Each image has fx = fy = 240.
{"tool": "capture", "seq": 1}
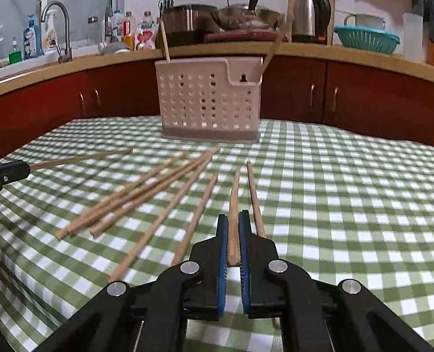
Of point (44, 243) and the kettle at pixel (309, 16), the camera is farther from the kettle at pixel (309, 16).
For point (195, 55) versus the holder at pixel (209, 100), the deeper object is point (195, 55).
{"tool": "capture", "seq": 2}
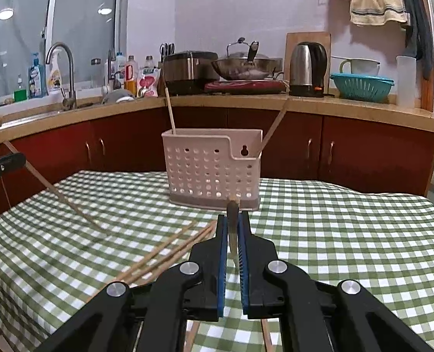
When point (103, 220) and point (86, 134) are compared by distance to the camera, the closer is point (103, 220).
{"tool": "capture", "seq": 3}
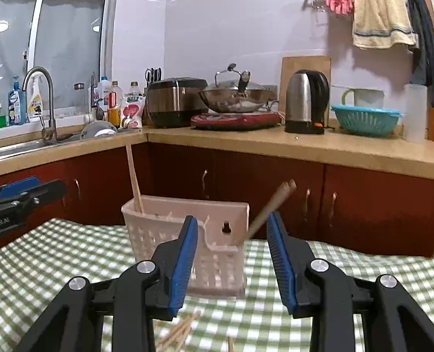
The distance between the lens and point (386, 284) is 6.0cm.
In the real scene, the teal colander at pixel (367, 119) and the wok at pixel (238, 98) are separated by 49.5cm, point to point.
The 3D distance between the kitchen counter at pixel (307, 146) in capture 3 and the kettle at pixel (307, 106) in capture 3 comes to 25.3cm.
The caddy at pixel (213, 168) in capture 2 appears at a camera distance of 43.0cm.
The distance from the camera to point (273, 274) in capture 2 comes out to 7.2cm.
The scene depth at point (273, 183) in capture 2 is 56.9cm.
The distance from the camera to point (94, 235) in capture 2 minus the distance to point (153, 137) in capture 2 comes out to -68.5cm.
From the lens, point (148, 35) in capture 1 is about 112.0cm away.
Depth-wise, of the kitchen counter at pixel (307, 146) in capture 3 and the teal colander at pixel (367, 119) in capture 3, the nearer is the kitchen counter.
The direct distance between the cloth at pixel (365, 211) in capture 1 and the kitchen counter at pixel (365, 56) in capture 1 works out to 48.9cm.
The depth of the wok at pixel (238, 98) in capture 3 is 88.3cm.
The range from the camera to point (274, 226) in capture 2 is 39.7cm.
